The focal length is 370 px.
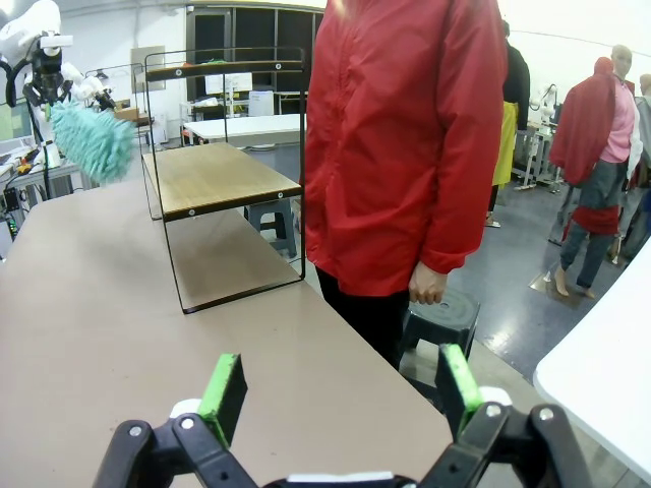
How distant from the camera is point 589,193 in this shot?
1760 mm

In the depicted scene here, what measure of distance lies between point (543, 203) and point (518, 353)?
2766mm

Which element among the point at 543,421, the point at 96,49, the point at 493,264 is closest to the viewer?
the point at 543,421

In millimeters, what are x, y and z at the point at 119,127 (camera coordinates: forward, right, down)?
(470, -314, -193)

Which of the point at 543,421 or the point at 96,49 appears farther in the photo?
the point at 96,49

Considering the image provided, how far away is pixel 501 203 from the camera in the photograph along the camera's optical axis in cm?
350.8

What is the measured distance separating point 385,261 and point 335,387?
27.6cm

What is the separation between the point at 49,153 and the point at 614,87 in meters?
3.534

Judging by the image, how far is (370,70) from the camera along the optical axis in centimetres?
51.2

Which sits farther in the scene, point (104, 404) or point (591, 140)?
point (591, 140)

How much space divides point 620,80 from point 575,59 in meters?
4.162

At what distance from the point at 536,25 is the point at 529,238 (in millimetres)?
4444

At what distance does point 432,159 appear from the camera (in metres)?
0.551

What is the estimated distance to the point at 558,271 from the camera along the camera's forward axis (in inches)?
80.12

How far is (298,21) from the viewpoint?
6.485 m

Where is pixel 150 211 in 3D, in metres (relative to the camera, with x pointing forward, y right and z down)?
(0.856, -0.450, -0.108)

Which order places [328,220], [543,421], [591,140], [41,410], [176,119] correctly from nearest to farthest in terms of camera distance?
1. [543,421]
2. [41,410]
3. [328,220]
4. [591,140]
5. [176,119]

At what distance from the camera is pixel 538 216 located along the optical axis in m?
3.294

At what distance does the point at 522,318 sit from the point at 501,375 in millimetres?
529

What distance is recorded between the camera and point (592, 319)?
0.516 meters

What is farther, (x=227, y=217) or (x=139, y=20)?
(x=139, y=20)

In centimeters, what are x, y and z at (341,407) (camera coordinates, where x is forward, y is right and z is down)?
(38.5, 1.7, 17.1)

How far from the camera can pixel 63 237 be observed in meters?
0.725
